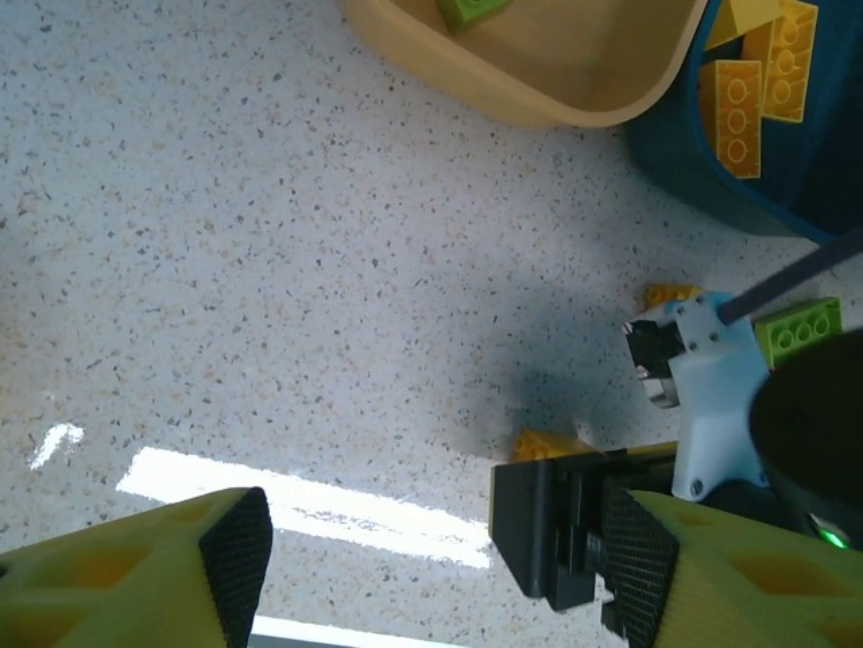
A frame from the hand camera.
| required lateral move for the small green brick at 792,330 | Right. |
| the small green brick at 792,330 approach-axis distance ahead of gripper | 238 mm. |
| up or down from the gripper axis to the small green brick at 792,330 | Down. |
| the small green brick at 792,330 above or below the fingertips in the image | Above. |
